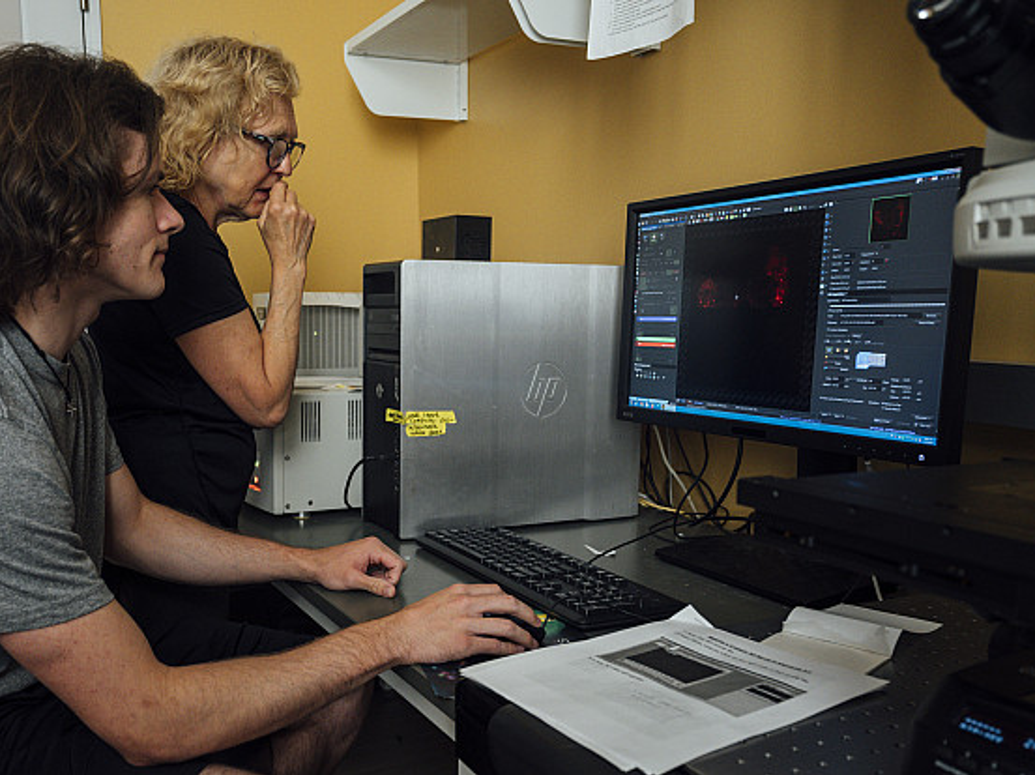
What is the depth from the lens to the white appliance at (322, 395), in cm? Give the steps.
Edges: (309, 291), (304, 517)
Real span across the line of sight: about 39.9 cm
Span in the image = sqrt((309 - 304)^2 + (517 - 291)^2) = 226 px
Focal length: about 850 px
Distance from the camera = focal length * real span / span in the image = 850 * 39.9 / 226 = 150.1 cm
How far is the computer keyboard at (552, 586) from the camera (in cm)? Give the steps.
Edges: (427, 531), (649, 623)
Real span across the line of sight: about 28.3 cm
Span in the image = sqrt((649 - 427)^2 + (623 - 531)^2) = 240 px
Distance from the camera = focal length * real span / span in the image = 850 * 28.3 / 240 = 100.2 cm
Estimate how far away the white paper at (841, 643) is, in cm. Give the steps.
Edges: (763, 641), (940, 625)
Real span across the line of sight: about 17.2 cm
Span in the image = sqrt((940 - 763)^2 + (641 - 625)^2) = 178 px
Distance from the camera = focal length * real span / span in the image = 850 * 17.2 / 178 = 82.1 cm
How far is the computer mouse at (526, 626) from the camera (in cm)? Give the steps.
Edges: (484, 613), (544, 643)
Real span across the line of sight: about 6.9 cm
Span in the image = sqrt((544 - 484)^2 + (643 - 613)^2) = 67 px
Distance from the camera = focal length * real span / span in the image = 850 * 6.9 / 67 = 87.5 cm
